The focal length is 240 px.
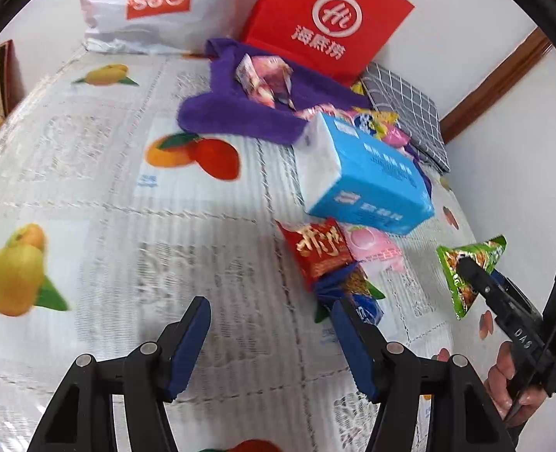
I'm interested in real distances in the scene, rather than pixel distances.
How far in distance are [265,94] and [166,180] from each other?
140 millimetres

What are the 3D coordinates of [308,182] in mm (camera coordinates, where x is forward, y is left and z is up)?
(211, -28, 39)

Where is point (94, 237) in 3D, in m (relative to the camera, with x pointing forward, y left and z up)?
(0.117, 0.115, -0.005)

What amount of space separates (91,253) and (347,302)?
0.483ft

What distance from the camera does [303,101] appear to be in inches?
13.05

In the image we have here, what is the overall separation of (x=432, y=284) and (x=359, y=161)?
198 millimetres

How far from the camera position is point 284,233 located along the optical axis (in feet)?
0.55

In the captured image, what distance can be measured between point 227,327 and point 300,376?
5.9 centimetres

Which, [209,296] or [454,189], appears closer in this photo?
[209,296]

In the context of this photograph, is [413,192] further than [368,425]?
Yes

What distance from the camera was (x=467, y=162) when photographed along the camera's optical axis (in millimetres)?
586

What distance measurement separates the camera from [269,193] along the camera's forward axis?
204mm

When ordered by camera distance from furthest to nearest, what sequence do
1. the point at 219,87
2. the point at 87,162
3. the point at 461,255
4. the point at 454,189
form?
1. the point at 454,189
2. the point at 219,87
3. the point at 461,255
4. the point at 87,162

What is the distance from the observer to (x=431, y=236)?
0.32 metres

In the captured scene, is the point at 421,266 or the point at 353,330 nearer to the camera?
the point at 353,330

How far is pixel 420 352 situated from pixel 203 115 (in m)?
0.32

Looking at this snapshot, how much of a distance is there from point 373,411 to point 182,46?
494mm

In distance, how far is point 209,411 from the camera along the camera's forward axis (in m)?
0.10

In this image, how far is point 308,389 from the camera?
0.13 meters

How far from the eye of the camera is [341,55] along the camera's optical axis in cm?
33.8

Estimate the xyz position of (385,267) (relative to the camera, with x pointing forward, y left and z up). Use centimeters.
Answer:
(20.4, -10.1, -3.7)

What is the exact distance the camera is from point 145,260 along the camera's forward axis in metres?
0.13

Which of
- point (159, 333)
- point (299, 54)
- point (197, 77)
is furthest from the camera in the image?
point (299, 54)
